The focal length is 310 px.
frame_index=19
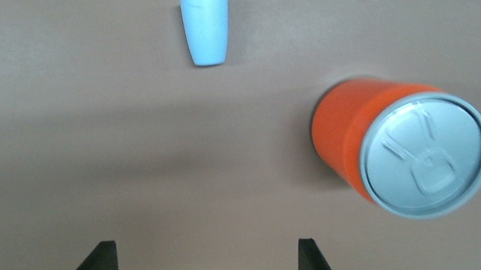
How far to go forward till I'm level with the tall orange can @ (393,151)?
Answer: 0.22m
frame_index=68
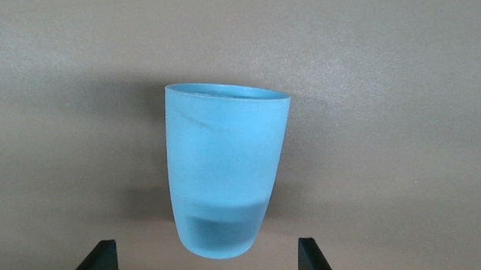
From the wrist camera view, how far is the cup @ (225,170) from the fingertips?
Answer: 0.04m
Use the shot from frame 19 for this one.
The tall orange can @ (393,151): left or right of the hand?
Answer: right
